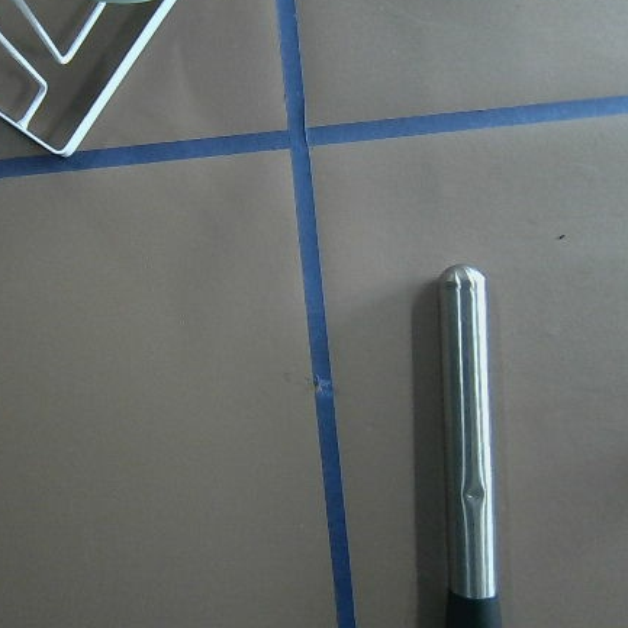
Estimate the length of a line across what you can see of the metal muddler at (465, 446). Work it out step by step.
Physical span ≈ 2.3 cm
Edge pixels: (446, 447), (492, 446)
Apparent span = √((492 - 446)² + (447 - 446)²) = 46 px
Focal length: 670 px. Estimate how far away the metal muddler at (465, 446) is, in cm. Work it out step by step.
Depth = focal length · physical span / apparent span = 670 · 2.3 / 46 = 33.5 cm
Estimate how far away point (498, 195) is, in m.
0.36
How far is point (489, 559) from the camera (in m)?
0.35
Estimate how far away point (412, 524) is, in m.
0.37
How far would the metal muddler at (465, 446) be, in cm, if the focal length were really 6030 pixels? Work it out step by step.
Depth = focal length · physical span / apparent span = 6030 · 2.3 / 46 = 301.5 cm
